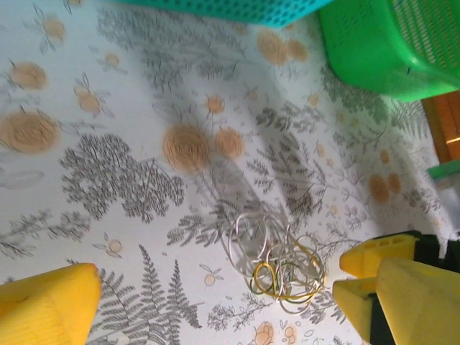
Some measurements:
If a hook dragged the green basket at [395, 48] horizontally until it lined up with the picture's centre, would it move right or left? Left
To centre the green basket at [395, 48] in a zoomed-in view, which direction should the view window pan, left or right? Right
